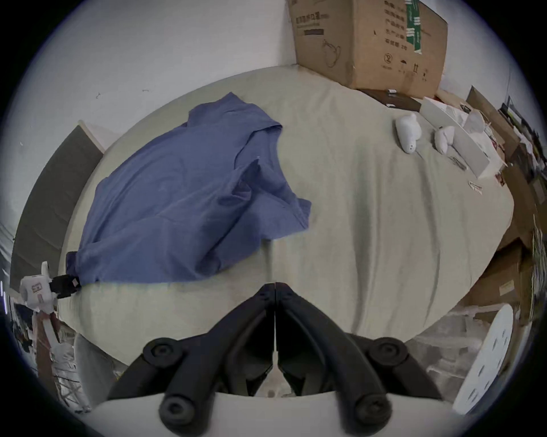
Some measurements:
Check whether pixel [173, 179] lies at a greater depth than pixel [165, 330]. yes
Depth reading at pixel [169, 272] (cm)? 17.8
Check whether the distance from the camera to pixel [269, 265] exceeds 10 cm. yes
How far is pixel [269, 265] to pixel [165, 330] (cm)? 16.4
